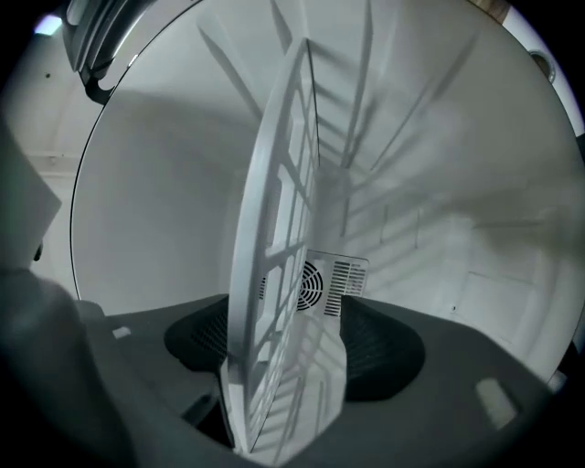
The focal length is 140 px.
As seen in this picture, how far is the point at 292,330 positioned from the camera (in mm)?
193

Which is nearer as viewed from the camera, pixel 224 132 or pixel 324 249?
pixel 224 132

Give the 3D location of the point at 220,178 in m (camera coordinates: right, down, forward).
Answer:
(-0.109, -0.081, 0.193)

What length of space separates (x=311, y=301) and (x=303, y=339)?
0.244 feet

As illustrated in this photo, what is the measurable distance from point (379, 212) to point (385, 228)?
0.023 metres

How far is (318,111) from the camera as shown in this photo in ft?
0.290

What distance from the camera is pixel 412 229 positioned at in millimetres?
163

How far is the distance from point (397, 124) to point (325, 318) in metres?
0.245

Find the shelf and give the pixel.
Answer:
(274, 273)

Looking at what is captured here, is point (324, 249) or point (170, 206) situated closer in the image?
point (170, 206)

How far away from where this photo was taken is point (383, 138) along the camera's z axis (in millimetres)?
100

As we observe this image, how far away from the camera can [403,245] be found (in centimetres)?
16.6

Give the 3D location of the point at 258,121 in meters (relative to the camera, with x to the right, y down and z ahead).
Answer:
(-0.031, -0.102, 0.107)

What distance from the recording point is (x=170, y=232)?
5.11 inches

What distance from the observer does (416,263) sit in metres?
0.161

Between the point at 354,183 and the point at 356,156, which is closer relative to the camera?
the point at 356,156

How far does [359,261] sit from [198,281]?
23.6cm

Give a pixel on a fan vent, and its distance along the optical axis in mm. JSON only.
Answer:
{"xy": [312, 283], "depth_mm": 187}

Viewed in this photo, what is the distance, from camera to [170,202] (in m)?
0.124
